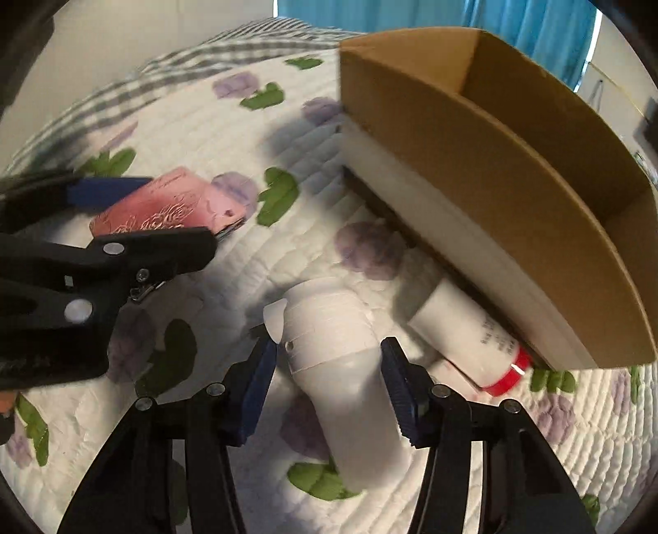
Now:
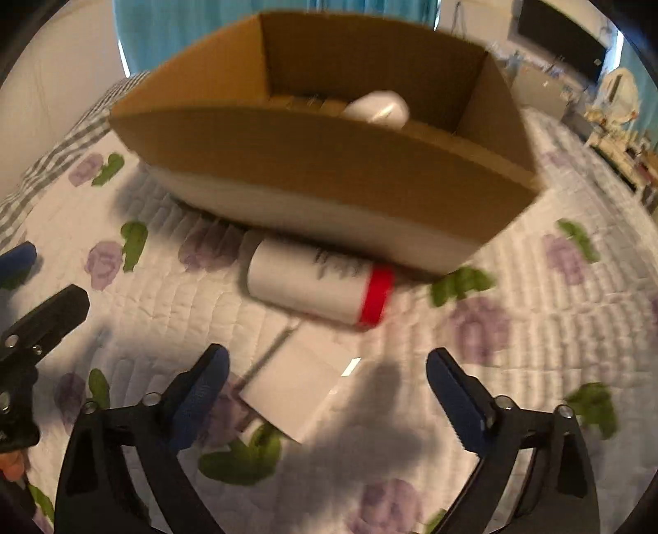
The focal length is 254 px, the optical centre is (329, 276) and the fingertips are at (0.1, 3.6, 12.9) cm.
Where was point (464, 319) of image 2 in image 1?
[547, 410]
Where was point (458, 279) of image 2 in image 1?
[554, 375]
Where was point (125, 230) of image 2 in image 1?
[270, 175]
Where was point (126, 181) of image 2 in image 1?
[282, 120]
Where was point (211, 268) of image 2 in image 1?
[370, 274]
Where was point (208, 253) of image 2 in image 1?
[370, 254]
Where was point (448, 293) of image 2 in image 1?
[543, 383]
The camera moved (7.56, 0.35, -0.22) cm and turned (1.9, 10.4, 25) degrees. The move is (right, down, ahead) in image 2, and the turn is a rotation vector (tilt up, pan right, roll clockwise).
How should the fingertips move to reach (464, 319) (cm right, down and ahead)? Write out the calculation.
Match in image 1: (547, 410)
Lens distortion: too large to triangulate
Depth ≈ 13.5 cm
Right of the camera ≈ 8.1 cm
Down from the camera ≈ 2.6 cm
Offset = (right, down, depth) − fingertips = (8.1, 2.6, 13.5) − (0.1, 3.6, 12.9) = (8.0, -1.0, 0.6) cm
Between the fingers? no
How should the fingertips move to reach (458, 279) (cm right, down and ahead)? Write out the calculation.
Match in image 1: (554, 375)
Lens distortion: too large to triangulate
Depth ≈ 14.8 cm
Right of the camera ≈ 8.2 cm
Down from the camera ≈ 0.2 cm
Offset = (right, down, depth) − fingertips = (8.2, 0.2, 14.8) − (0.1, 3.6, 12.9) = (8.1, -3.4, 1.9) cm
Between the fingers? no
